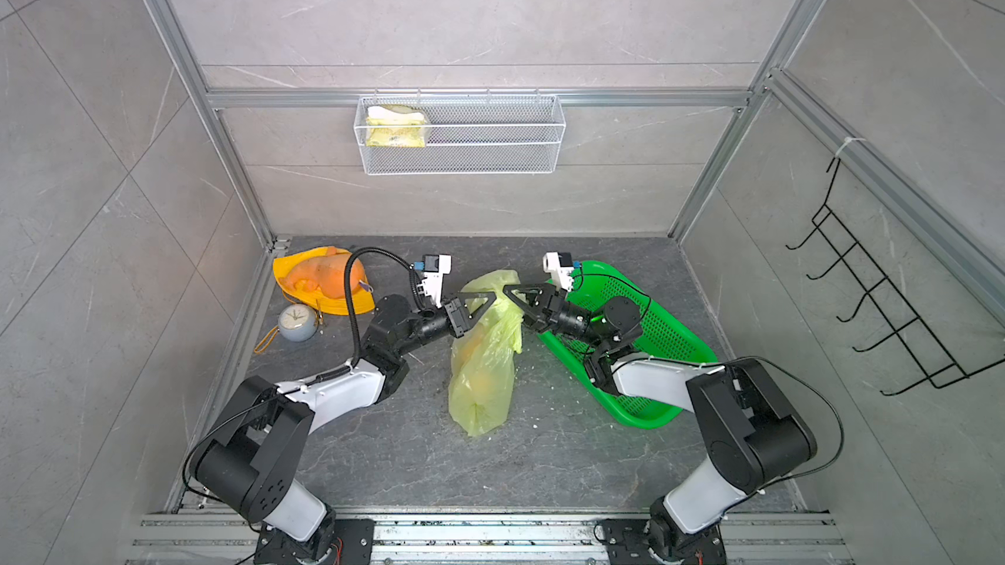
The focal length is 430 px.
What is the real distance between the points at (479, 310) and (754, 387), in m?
0.402
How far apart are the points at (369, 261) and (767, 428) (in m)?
0.932
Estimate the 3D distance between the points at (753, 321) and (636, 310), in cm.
50.6
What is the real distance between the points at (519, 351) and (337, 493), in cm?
44.4
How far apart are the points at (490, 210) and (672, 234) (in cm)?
54.4
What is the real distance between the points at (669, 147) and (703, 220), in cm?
26.5
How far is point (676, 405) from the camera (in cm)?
57.3
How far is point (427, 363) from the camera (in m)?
0.978
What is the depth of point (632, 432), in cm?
88.2
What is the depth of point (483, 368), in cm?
73.6
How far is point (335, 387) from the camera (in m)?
0.559
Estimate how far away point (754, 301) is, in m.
0.988
